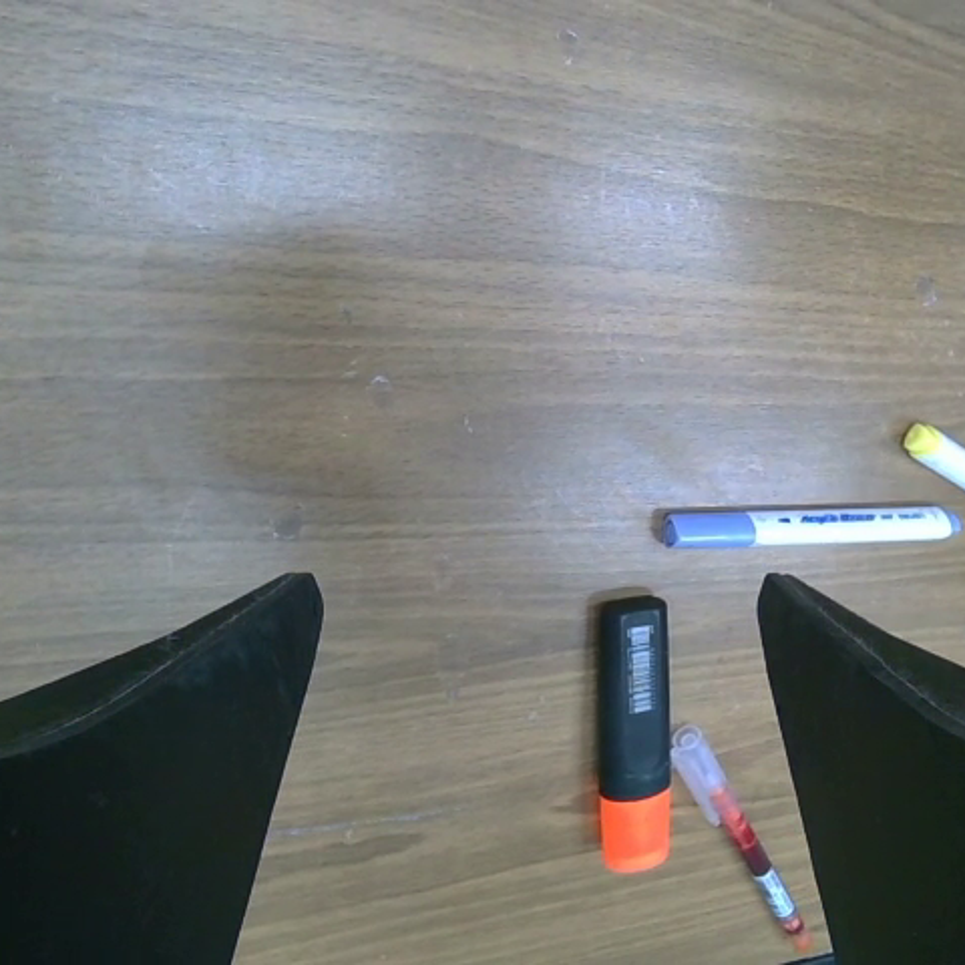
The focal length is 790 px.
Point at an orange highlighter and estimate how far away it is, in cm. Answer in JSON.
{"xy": [634, 724], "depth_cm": 27.7}
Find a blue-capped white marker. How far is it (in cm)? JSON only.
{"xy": [879, 523], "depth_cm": 29.3}
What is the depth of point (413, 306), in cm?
22.7
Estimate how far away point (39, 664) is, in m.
0.223
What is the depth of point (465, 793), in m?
0.281
